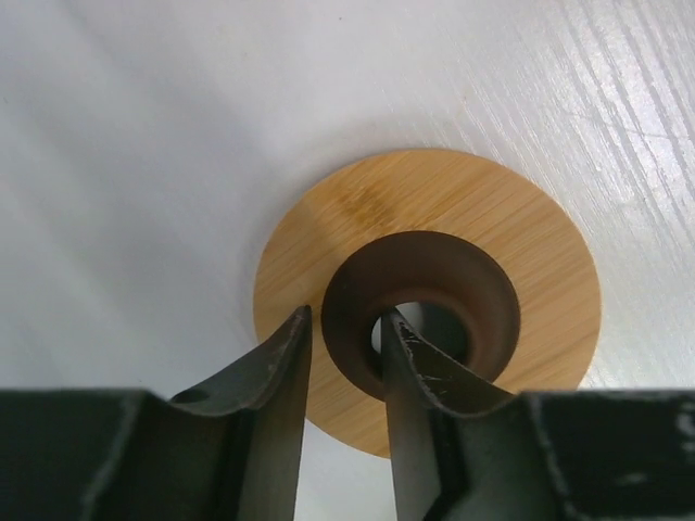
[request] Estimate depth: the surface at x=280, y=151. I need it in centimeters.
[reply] 14.5 cm.
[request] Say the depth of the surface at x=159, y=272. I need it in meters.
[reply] 0.165 m.
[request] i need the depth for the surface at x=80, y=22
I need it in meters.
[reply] 0.138 m.
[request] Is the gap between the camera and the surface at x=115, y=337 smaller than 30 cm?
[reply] Yes.
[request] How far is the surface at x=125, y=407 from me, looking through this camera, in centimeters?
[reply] 3.4 cm.
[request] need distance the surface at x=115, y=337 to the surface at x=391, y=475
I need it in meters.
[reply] 0.133 m.
